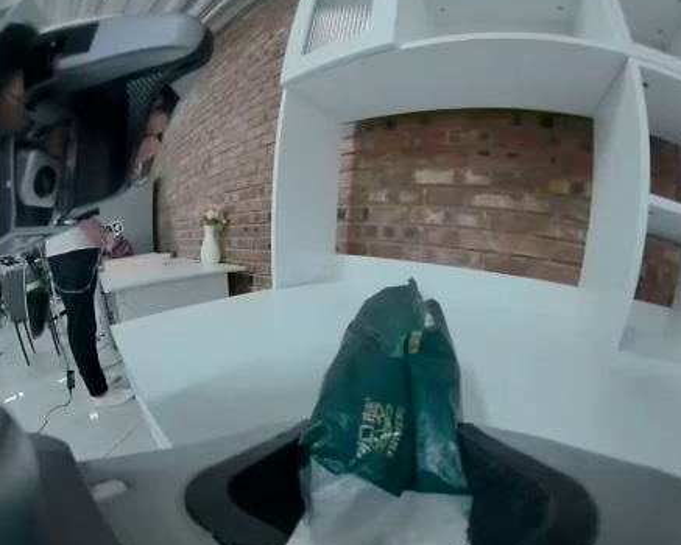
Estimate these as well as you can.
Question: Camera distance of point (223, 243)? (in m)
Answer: 1.383 m

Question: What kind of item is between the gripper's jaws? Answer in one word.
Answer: Package

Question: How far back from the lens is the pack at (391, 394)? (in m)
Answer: 0.086 m

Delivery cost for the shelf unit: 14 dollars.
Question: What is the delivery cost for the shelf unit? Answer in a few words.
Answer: 14 dollars

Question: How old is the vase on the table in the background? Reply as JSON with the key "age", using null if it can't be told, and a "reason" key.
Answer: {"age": null, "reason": "The photo does not show how old the vase is."}

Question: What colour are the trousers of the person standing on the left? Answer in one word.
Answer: Black

